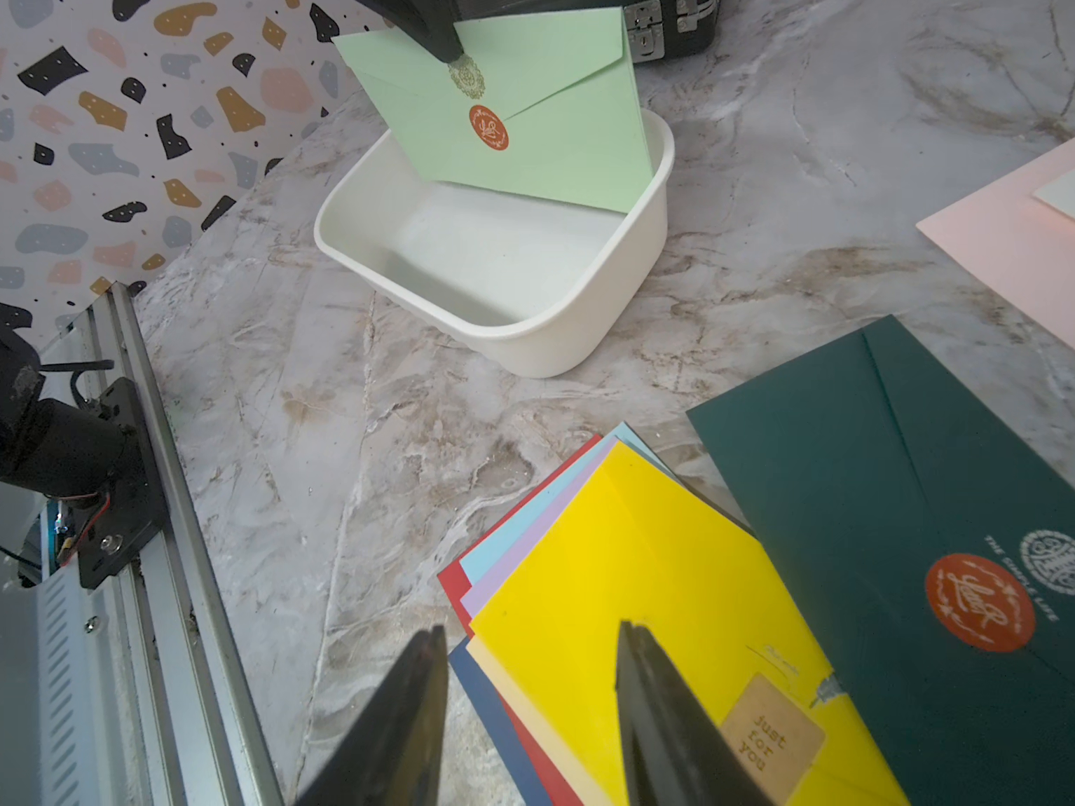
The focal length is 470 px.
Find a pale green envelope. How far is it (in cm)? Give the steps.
Position in the image: (547, 132)
Endpoints: (485, 18), (500, 191)
Size in pixels = sqrt((500 - 485)^2 + (191 - 18)^2) = 174 px
Physical size: about 9.9 cm
Distance = focal length * physical size / size in pixels = 470 * 9.9 / 174 = 26.7 cm
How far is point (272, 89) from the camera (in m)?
0.61
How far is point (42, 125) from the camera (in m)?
0.50
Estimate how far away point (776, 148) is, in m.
0.31
